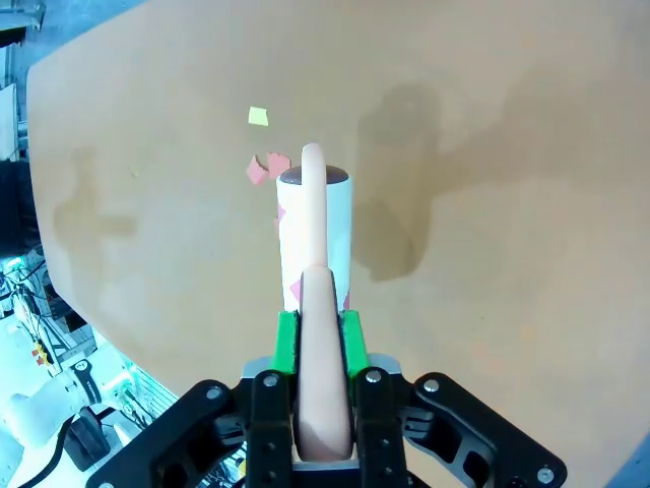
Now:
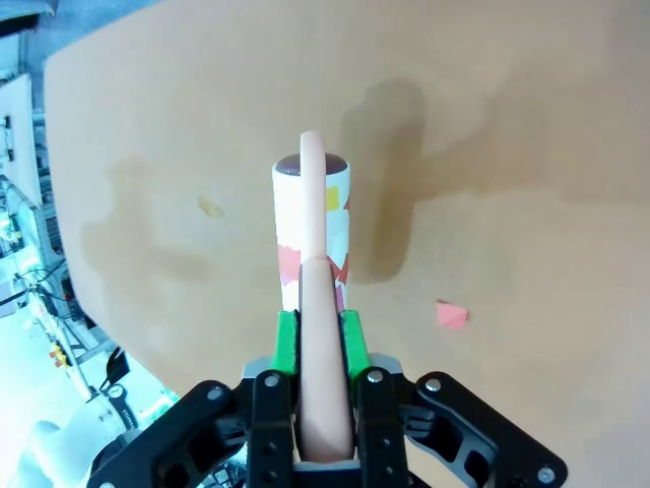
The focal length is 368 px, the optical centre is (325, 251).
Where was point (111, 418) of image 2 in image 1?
[75, 389]
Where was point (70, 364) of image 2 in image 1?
[51, 362]
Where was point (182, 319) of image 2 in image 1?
[123, 275]
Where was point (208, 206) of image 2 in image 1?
[135, 172]
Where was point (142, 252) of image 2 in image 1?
[95, 222]
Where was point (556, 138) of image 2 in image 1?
[334, 72]
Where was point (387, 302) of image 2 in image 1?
[244, 224]
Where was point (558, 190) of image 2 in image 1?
[340, 110]
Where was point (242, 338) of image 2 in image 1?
[162, 280]
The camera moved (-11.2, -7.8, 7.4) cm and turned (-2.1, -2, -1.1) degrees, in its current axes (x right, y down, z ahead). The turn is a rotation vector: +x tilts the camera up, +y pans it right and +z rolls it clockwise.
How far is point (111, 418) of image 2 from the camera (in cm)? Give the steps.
Match in image 1: (75, 389)
Lens distortion: too large to triangulate
Depth by eye ≈ 68.5 cm
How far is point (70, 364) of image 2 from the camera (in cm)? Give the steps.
Match in image 1: (51, 362)
Lens distortion: too large to triangulate
Depth by eye ≈ 159.7 cm
